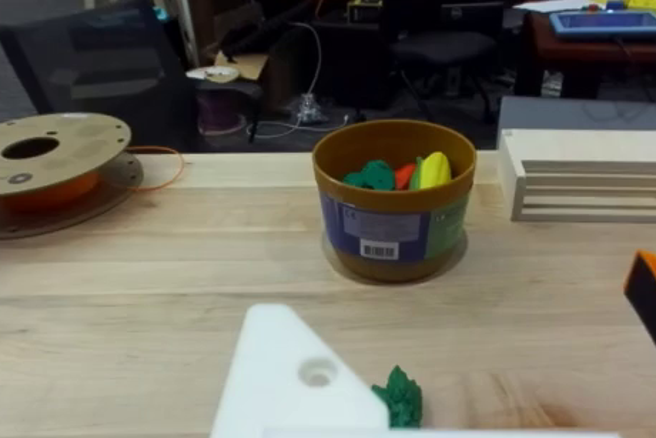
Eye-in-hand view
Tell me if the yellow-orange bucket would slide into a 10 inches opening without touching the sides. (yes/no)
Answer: yes
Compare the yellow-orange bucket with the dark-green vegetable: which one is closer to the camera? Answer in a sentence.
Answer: The nearer one is the dark-green vegetable.
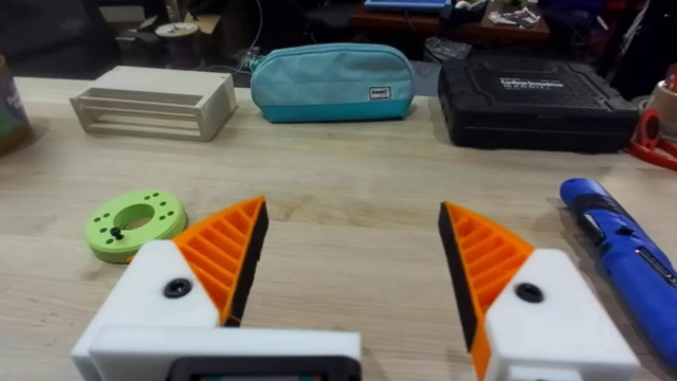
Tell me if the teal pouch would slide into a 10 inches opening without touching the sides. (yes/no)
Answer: yes
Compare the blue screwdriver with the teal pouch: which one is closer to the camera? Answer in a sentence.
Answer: The nearer one is the blue screwdriver.
